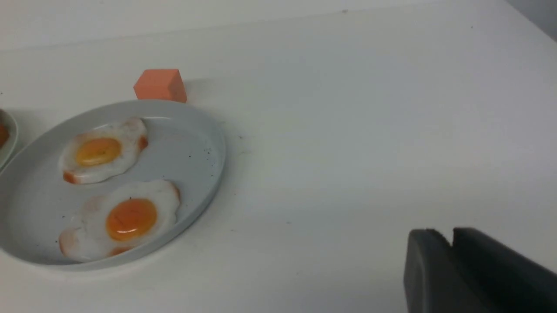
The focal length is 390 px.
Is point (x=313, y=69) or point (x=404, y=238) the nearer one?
Point (x=404, y=238).
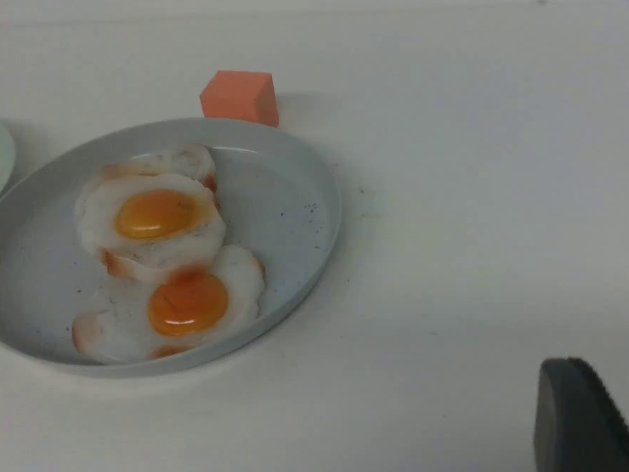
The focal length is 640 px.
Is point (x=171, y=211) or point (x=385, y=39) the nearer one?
Point (x=171, y=211).
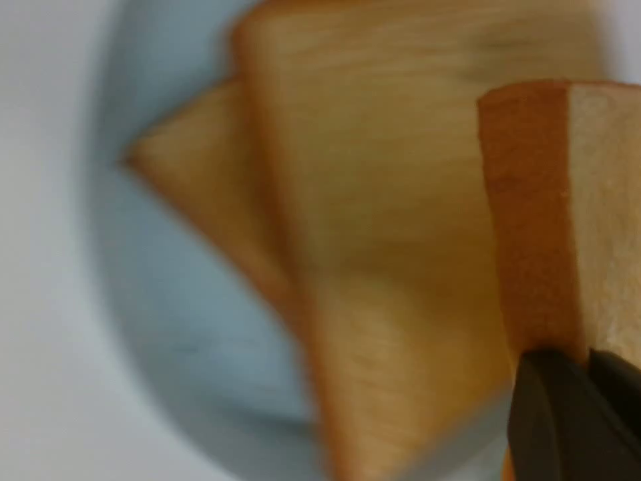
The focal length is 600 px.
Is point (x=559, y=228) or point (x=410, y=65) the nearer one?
Point (x=559, y=228).
